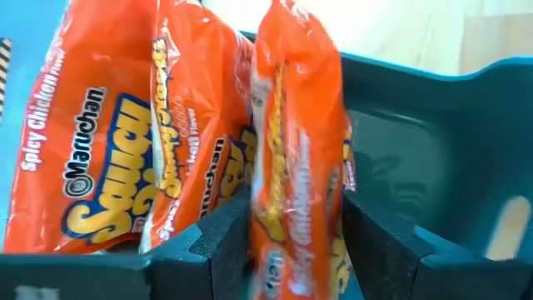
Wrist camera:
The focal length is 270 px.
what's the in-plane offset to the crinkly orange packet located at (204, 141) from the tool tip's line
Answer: 33 mm to the left, 27 mm up
